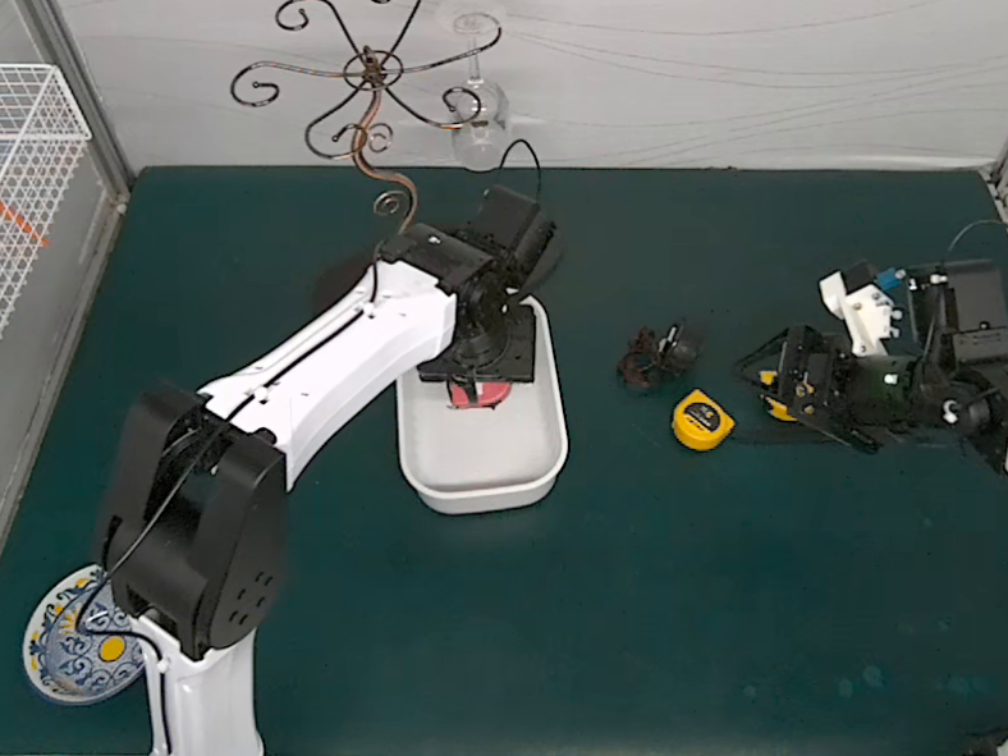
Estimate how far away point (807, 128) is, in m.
1.217
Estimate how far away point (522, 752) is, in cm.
81.1
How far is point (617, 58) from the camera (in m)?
1.140
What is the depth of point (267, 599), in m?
0.529
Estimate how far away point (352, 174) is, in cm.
94.6
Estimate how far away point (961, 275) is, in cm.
67.0
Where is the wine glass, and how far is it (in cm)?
(481, 118), 97.1 cm
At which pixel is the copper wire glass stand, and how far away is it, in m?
(378, 76), 0.883 m
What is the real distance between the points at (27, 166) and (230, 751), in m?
0.451
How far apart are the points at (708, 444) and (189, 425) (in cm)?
60.7
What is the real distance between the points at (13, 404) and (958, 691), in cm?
99.3
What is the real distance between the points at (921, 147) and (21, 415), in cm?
115.0
